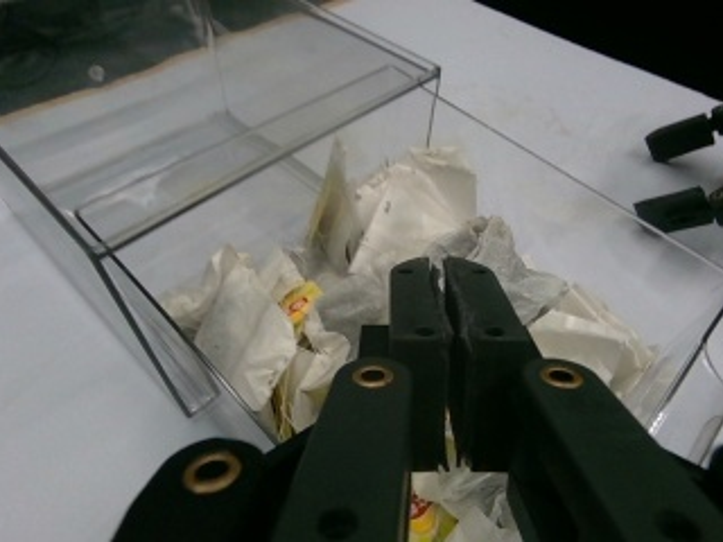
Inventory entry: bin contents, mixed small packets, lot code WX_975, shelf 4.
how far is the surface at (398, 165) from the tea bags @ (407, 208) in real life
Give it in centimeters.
My estimate is 2.3 centimetres.

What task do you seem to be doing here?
Reaching in to pick up a small item

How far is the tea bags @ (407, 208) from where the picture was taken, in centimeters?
I'd estimate 20.8 centimetres.

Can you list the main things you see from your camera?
I see my black gripper fingers, a clear box, crumpled whitish packets with bits of yellow and red, a white surface, and black finger-like parts at the right edge.

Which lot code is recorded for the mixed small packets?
WX_975

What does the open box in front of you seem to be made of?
It seems to be made of clear plastic, such as acrylic.

